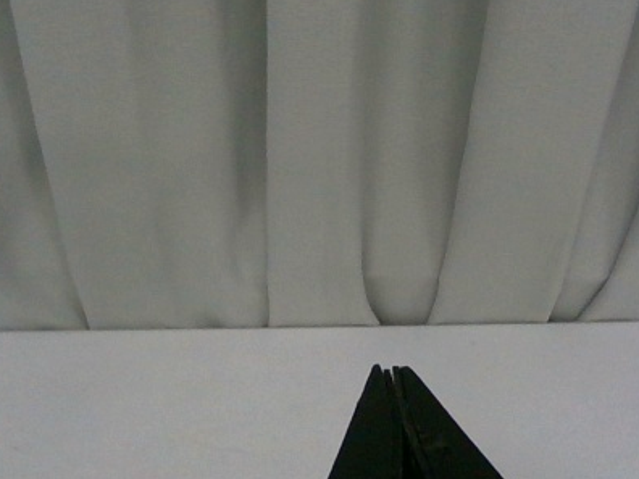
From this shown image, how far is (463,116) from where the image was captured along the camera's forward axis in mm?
393

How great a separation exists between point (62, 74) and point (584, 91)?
29.4cm

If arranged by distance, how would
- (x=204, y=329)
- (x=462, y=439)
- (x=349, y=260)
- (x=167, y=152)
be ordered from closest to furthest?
(x=462, y=439) → (x=167, y=152) → (x=349, y=260) → (x=204, y=329)

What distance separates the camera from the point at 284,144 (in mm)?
377

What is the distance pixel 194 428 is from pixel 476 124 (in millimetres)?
270

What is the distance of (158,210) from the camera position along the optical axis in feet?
1.380

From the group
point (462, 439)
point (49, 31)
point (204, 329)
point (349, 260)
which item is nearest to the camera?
point (462, 439)

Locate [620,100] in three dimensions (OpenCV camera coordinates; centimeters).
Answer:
(18.2, -8.4, 38.9)

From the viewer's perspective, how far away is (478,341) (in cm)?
50.4

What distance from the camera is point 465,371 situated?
0.477 metres

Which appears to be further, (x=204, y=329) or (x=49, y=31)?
(x=204, y=329)

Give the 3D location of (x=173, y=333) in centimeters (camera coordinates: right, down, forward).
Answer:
(-11.7, 7.5, 51.5)

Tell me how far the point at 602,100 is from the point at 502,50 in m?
0.068

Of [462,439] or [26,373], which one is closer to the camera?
[462,439]

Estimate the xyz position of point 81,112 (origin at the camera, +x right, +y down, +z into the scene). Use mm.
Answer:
(-139, -74, 372)

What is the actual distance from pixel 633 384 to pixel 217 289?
312mm

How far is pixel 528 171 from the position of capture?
0.394m

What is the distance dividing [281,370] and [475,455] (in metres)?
0.411

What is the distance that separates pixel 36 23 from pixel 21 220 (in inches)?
6.12

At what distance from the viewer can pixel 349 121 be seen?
371 millimetres

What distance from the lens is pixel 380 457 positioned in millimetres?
77

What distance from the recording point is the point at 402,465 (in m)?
0.078

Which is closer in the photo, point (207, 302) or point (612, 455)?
point (612, 455)
